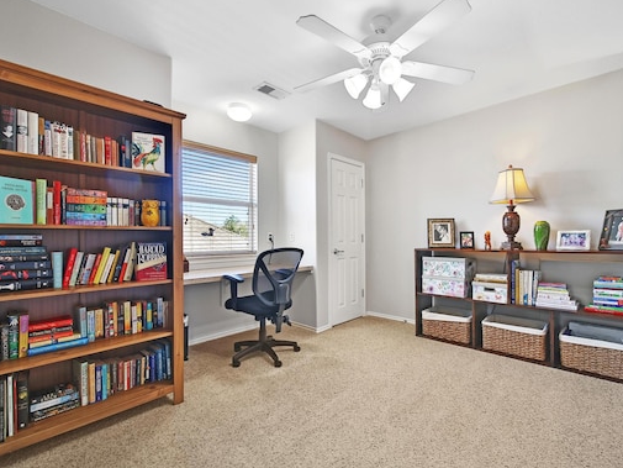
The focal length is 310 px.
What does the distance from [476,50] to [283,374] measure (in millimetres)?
2876

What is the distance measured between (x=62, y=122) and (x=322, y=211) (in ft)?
7.80

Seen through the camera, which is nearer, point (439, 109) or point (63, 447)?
point (63, 447)

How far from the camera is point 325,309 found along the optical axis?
12.0 ft

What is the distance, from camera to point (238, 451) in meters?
1.60

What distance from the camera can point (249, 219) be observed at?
3.88 metres

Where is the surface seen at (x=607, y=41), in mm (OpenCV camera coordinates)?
(2090, -1355, 2028)

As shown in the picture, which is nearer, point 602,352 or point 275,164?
point 602,352

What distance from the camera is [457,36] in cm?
205

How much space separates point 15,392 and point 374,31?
113 inches

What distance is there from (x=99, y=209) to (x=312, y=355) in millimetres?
2019

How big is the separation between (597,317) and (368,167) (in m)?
2.98

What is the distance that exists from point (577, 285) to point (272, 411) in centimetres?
277

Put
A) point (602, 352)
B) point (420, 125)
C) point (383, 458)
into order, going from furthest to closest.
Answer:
point (420, 125)
point (602, 352)
point (383, 458)

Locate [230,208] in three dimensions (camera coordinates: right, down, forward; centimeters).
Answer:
(-93, -30, 370)

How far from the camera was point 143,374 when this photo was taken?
211 centimetres

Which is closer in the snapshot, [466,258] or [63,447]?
[63,447]

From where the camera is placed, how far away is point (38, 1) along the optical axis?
1.97 metres

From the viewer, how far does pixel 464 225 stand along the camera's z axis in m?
3.35

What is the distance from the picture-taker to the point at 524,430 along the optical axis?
1.63 meters

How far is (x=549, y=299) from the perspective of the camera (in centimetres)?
249

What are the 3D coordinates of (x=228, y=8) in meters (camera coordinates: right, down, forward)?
(-0.49, -1.37, 1.93)

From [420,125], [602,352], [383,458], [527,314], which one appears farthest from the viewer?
[420,125]
